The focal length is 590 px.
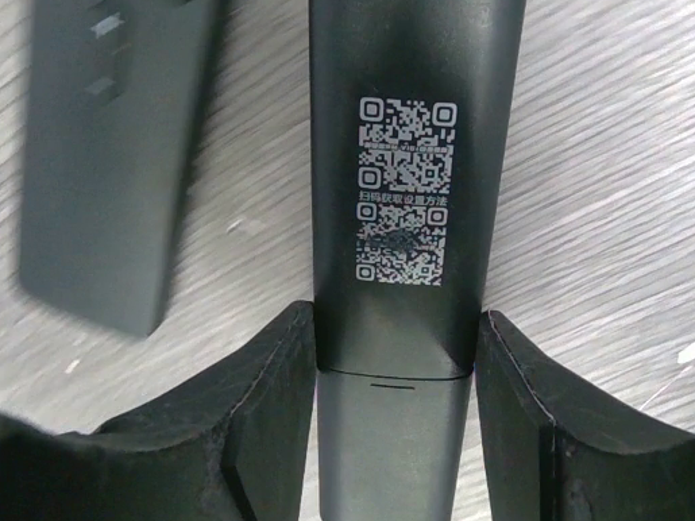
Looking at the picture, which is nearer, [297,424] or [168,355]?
[297,424]

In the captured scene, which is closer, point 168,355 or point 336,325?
point 336,325

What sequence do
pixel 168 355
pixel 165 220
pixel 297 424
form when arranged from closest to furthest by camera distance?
pixel 297 424
pixel 165 220
pixel 168 355

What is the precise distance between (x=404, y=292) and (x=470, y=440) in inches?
2.80

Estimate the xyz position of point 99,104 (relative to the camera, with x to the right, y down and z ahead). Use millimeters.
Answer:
(-53, -34, 132)

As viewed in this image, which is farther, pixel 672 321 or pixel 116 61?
pixel 672 321

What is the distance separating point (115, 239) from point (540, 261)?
10.6 cm

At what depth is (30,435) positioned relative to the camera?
43 mm

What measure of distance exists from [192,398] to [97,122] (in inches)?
2.97

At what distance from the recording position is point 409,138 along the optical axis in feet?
0.371

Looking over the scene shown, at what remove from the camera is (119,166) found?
0.455ft

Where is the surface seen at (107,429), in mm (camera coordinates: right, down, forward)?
(-30, 21, 77)

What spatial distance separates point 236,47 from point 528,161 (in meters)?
0.071

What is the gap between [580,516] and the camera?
0.196 ft

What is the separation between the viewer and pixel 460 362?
0.139m

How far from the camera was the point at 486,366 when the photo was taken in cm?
12.5

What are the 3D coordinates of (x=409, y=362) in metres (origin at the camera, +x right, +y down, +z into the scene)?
(0.015, 0.024, 0.139)

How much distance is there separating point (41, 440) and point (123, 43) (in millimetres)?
103

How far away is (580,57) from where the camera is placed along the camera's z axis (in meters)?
0.122

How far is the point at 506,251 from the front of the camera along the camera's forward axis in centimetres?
14.6

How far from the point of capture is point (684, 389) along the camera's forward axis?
6.14 inches

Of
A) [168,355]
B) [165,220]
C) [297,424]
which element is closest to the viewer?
[297,424]
